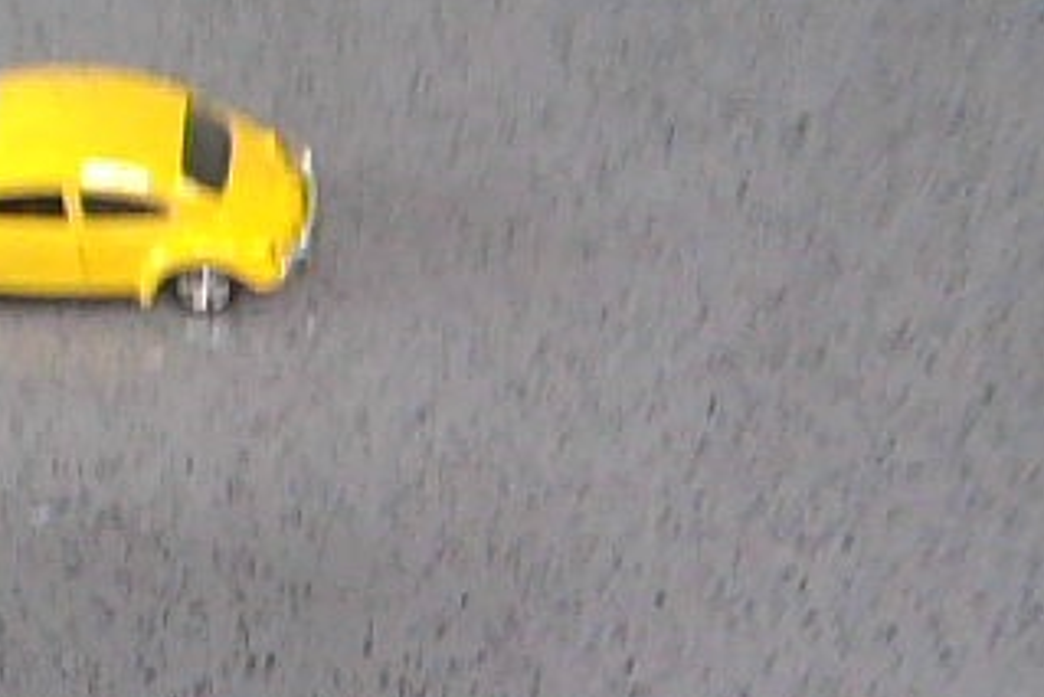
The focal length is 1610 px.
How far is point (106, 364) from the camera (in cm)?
34.7
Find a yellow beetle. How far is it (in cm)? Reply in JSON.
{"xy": [70, 178], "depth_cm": 33.2}
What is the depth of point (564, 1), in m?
0.41
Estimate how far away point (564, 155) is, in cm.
37.8
